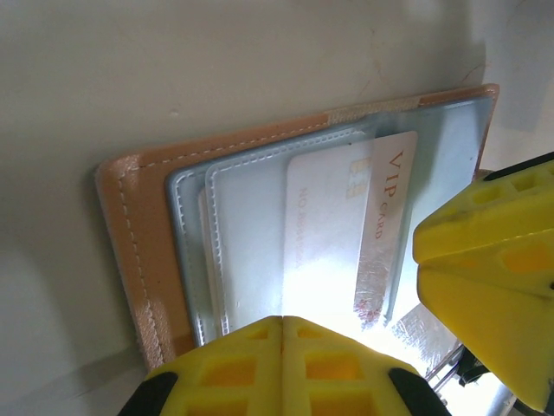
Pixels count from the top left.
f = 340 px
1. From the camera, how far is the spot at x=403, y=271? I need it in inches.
6.1
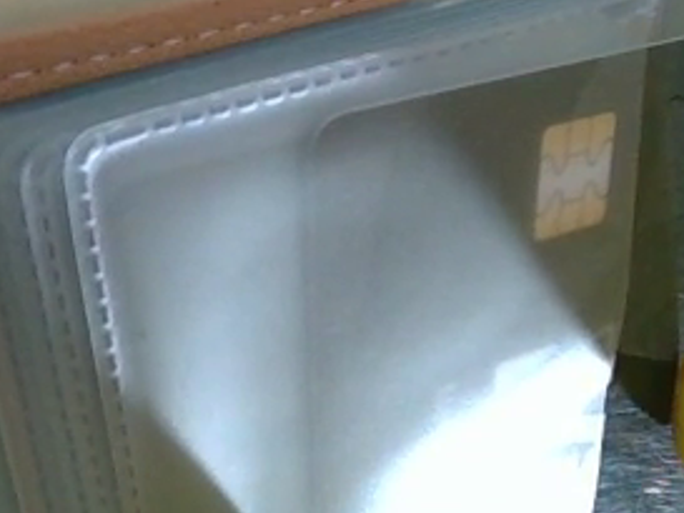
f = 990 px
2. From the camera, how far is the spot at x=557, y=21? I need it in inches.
3.3
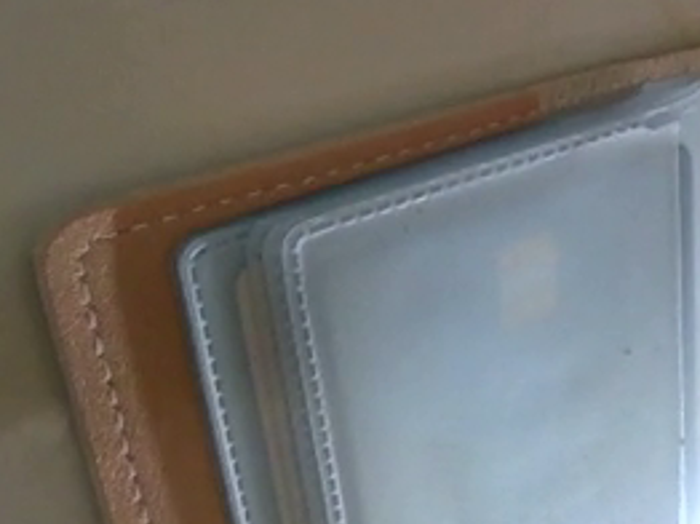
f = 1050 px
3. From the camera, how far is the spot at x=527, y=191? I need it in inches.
4.6
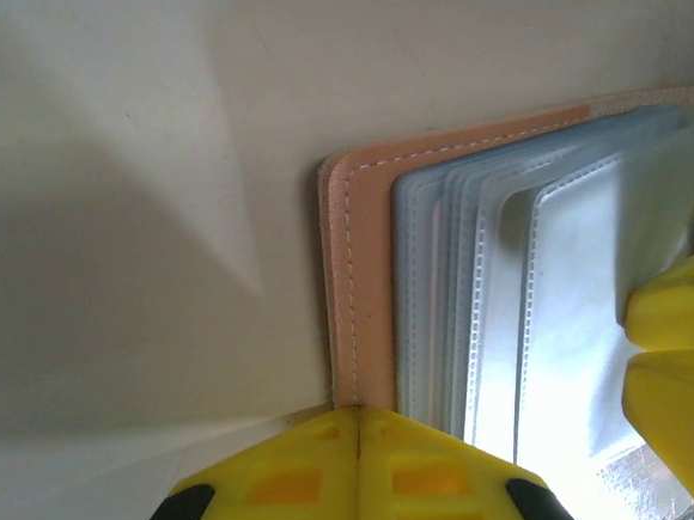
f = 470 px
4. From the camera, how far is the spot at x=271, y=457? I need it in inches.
2.8
